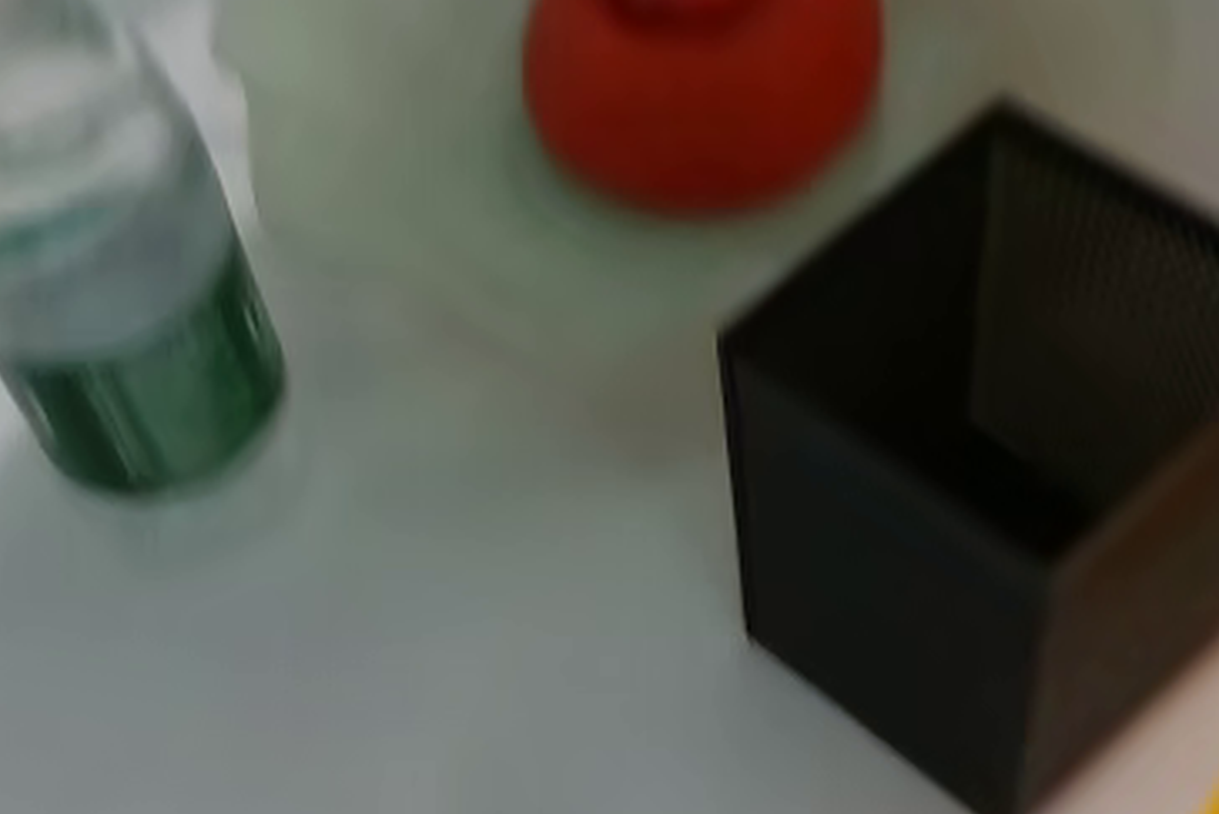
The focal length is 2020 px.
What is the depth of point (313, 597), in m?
0.456
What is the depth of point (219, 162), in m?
0.538
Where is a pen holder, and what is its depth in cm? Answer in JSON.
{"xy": [1019, 413], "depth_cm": 41.7}
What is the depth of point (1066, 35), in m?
0.499
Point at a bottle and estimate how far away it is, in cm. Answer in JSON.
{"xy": [51, 165], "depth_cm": 37.7}
